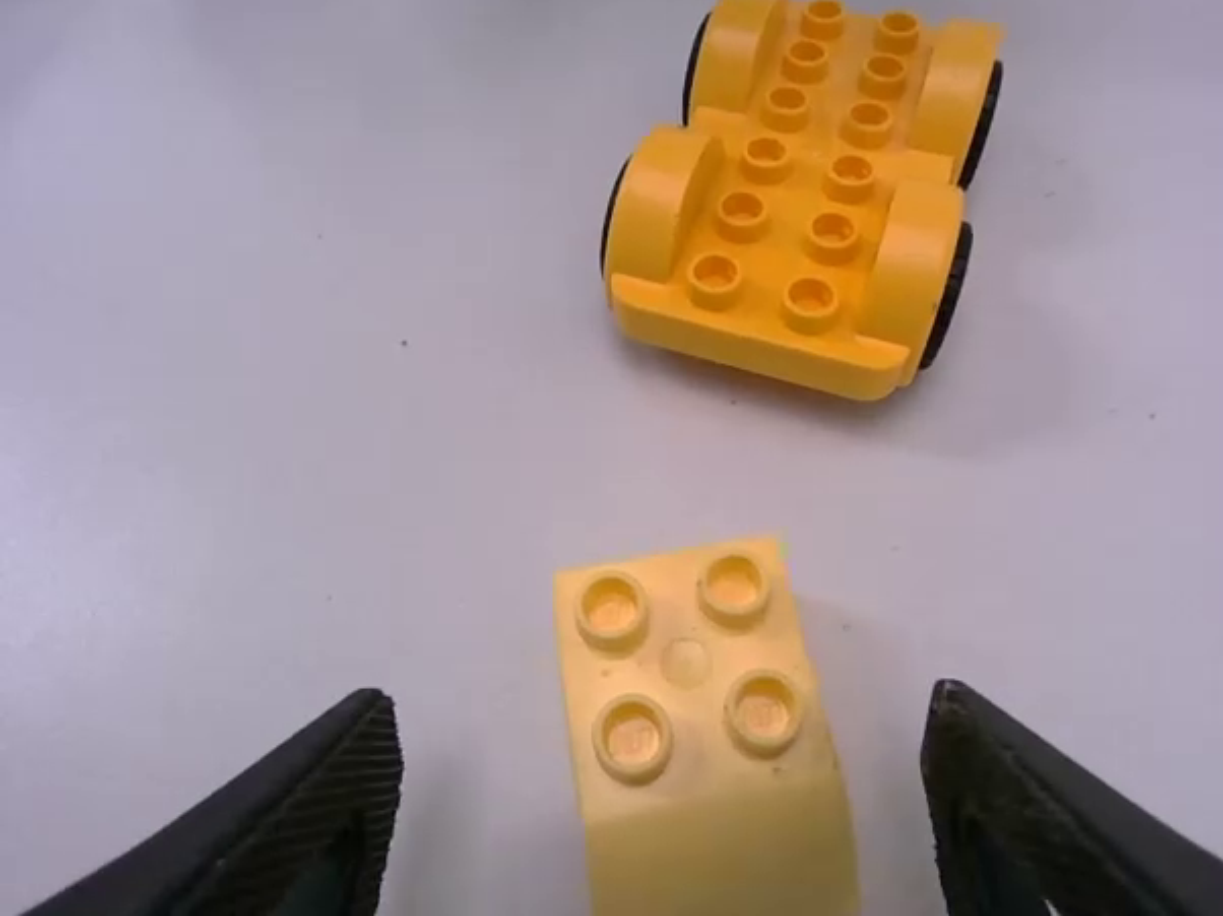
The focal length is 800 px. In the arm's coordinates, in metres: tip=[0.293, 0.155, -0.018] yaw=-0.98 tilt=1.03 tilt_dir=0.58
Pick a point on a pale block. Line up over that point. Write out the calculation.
Pale block: pixel (689, 661)
Where the gripper would land: (658, 729)
Offset right in the image ≈ 0.004 m
Offset up in the image ≈ 0.008 m
Image right, in the arm's axes = (cos(yaw), sin(yaw)) = (cos(-0.98), sin(-0.98)) = (0.557, -0.830)
Image up, in the arm's axes = (-sin(yaw), cos(yaw)) = (0.830, 0.557)
Move = offset right · image right + offset up · image up = 0.004 · (0.557, -0.830) + 0.008 · (0.830, 0.557) = (0.009, 0.001) m
Goal = tip + move = (0.293, 0.155) + (0.009, 0.001) = (0.302, 0.156) m
Length of the move = √(0.009² + 0.001²) = 0.009 m
Lined up before the move (within 0.02 m)? 0.009 < 0.02, so yes
